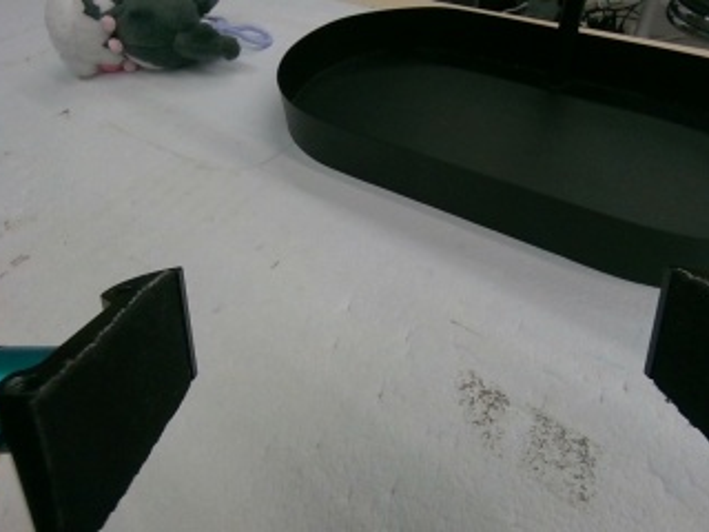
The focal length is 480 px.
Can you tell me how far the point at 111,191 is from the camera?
26.6 cm

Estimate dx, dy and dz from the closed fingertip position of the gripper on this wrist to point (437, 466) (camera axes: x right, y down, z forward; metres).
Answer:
(0.015, 0.058, 0.042)

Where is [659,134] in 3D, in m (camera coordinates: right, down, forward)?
(0.169, -0.073, 0.261)

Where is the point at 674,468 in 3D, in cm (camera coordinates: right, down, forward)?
(10.0, 6.3, 14.7)

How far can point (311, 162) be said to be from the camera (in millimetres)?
269

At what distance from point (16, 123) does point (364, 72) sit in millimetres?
237

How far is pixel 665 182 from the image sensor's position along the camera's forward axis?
235mm

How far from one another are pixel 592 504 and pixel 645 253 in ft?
0.322

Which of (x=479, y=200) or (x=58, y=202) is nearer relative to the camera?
(x=479, y=200)

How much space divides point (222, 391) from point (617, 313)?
0.508 feet

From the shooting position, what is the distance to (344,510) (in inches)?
5.80

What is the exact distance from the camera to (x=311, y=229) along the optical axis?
23.3 centimetres

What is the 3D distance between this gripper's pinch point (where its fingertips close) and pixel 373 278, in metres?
0.097

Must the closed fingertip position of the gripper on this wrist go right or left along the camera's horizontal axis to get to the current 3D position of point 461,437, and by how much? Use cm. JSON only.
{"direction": "right", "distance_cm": 2.4}

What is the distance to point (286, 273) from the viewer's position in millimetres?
215

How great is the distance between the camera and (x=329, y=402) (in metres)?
0.172

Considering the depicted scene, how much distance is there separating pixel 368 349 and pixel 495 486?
6.5 cm

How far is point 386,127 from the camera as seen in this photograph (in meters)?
0.286

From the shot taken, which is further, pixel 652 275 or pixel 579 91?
pixel 579 91

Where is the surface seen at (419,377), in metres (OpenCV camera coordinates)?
(0.024, 0.041, 0.175)

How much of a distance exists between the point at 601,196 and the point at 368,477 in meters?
0.173

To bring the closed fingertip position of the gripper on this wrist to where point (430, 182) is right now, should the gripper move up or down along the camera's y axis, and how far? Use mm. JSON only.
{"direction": "up", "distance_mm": 46}

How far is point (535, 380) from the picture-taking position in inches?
6.72

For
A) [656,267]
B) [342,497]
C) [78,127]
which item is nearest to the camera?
[342,497]

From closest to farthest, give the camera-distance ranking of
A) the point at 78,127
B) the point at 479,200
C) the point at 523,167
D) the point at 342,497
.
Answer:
the point at 342,497 < the point at 479,200 < the point at 523,167 < the point at 78,127

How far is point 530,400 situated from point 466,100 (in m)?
0.201
